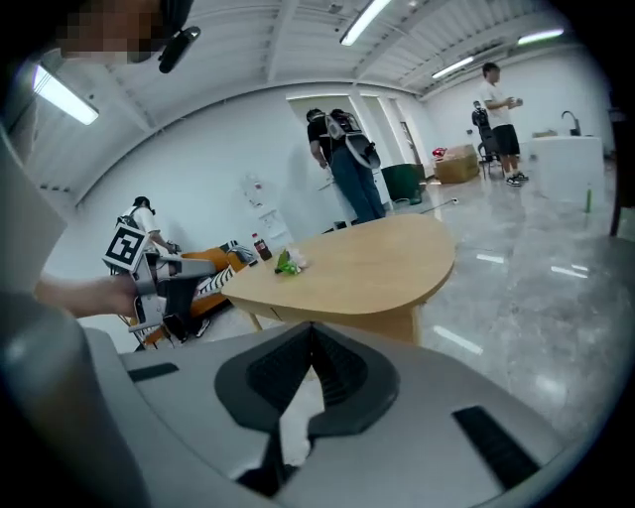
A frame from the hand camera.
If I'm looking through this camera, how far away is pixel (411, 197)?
About 6.8 ft
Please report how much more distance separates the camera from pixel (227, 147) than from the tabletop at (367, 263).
About 4.5 ft
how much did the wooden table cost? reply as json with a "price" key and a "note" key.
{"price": null, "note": "can't tell the price from a photo"}
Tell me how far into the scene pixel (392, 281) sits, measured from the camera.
About 0.8 ft
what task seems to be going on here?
it's not clear, but a few people seem to be moving around a room, some of them wearing backpack-like gear.
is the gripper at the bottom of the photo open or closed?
looks closed, or nearly so
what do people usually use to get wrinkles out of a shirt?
an iron
